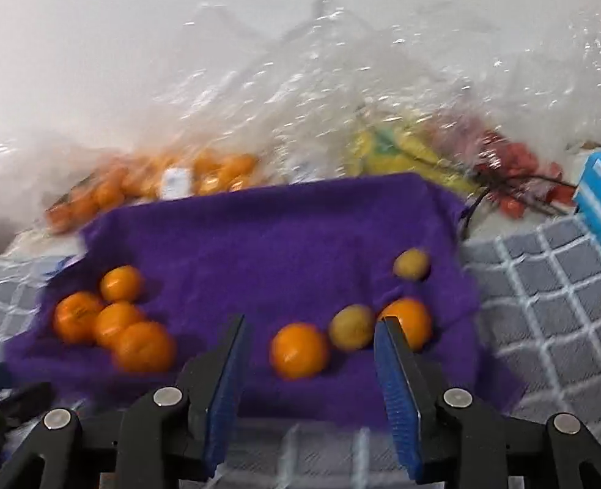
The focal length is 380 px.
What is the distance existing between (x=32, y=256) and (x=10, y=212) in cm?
9.8

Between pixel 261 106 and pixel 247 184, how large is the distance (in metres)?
0.09

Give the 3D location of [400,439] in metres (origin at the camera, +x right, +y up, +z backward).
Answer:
(0.023, -0.045, -0.077)

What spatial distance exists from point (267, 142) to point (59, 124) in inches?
14.50

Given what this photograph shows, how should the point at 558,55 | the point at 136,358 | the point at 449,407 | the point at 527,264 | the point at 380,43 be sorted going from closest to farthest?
1. the point at 449,407
2. the point at 136,358
3. the point at 527,264
4. the point at 380,43
5. the point at 558,55

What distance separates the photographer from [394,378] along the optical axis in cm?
8.9

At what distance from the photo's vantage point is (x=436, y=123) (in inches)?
12.72

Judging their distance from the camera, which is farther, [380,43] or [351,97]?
[351,97]

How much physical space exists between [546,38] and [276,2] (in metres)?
0.34

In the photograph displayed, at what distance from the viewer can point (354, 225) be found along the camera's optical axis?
338mm

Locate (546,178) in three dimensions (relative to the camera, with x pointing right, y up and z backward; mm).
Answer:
(239, 62, -306)

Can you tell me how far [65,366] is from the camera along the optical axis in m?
0.23

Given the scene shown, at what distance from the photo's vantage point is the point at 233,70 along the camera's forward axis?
0.38 m

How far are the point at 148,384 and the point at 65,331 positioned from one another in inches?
4.39

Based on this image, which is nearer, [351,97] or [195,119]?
[351,97]

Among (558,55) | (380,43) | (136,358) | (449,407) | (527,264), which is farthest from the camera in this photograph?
(558,55)

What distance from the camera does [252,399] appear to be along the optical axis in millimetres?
205

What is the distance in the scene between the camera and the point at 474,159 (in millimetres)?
322

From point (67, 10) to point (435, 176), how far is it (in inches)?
20.66

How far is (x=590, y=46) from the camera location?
0.27 meters

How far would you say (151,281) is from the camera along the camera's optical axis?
13.03 inches

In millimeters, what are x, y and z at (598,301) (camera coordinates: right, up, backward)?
(219, -45, -212)

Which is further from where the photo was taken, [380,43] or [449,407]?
[380,43]
